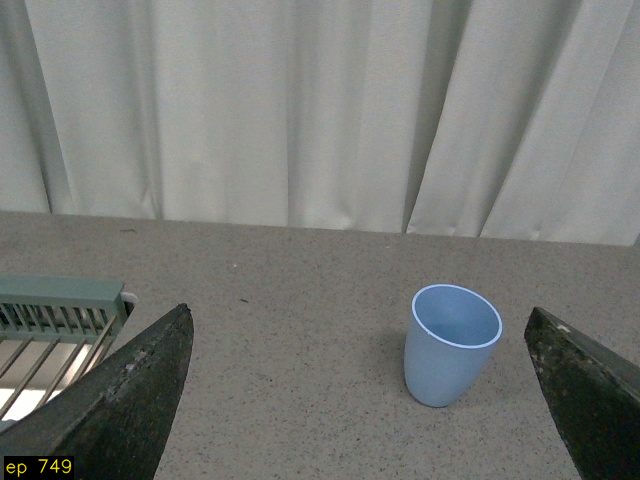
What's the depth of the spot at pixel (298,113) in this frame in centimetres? About 57.3 cm.
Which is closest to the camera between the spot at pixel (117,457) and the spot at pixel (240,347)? The spot at pixel (117,457).
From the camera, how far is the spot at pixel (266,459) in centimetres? About 34.2 cm.
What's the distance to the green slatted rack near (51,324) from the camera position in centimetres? About 50.6 cm.
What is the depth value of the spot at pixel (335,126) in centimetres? About 57.9 cm.
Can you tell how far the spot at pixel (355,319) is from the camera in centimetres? About 49.0 cm.
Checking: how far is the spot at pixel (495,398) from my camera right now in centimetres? About 40.7 cm.
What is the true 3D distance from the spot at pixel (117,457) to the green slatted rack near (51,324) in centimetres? About 53.8 cm.
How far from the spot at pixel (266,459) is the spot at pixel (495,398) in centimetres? About 23.7 cm.
